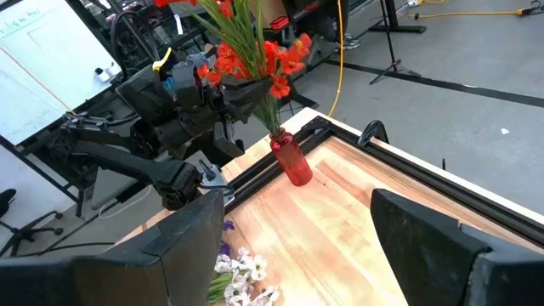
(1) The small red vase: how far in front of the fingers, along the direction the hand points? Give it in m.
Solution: 0.407
